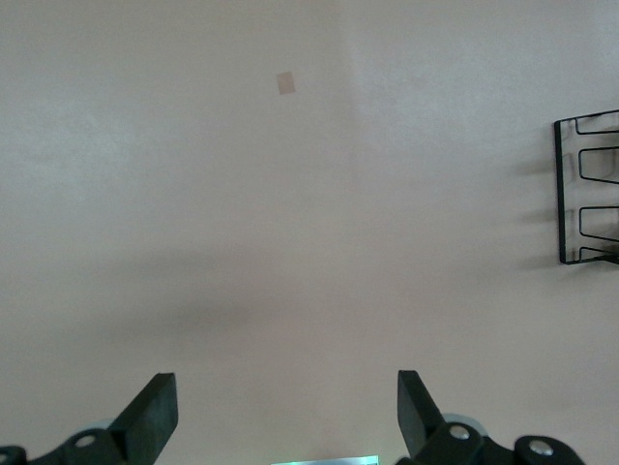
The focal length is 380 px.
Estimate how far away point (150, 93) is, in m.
0.556
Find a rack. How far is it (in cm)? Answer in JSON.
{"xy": [586, 189], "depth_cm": 58.3}
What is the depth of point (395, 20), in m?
0.540
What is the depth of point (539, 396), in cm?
64.4
